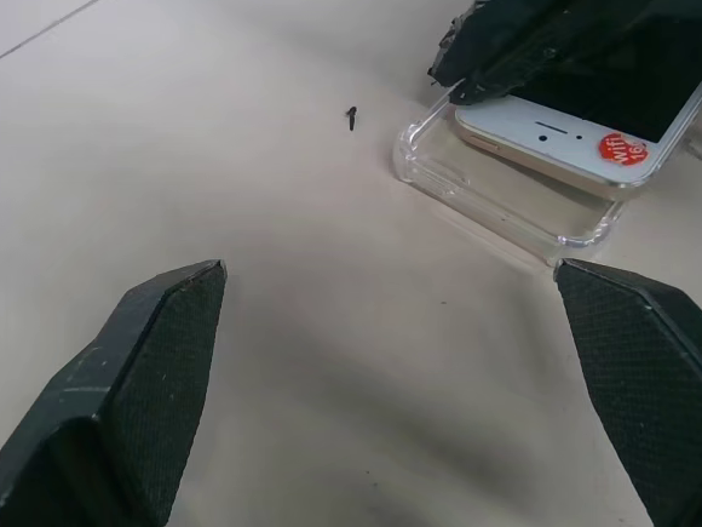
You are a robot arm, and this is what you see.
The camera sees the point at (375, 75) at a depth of 16.6 cm.
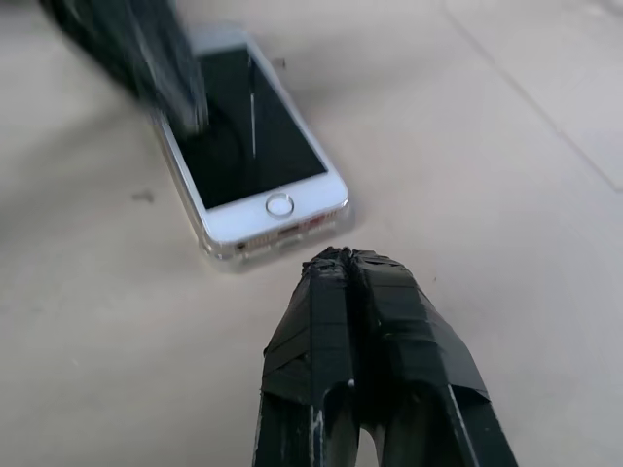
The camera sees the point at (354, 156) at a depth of 16.2 cm.
